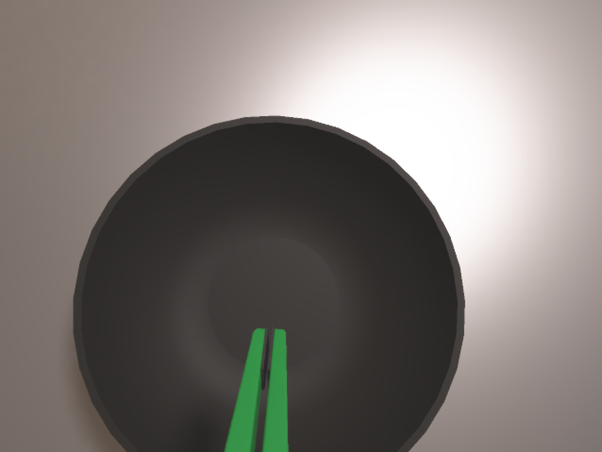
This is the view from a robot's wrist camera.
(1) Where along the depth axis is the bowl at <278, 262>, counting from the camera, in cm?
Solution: Roughly 22.3 cm from the viewpoint.
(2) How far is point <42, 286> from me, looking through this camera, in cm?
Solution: That's 21.9 cm.
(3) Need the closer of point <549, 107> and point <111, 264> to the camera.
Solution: Point <111, 264>, it seems.
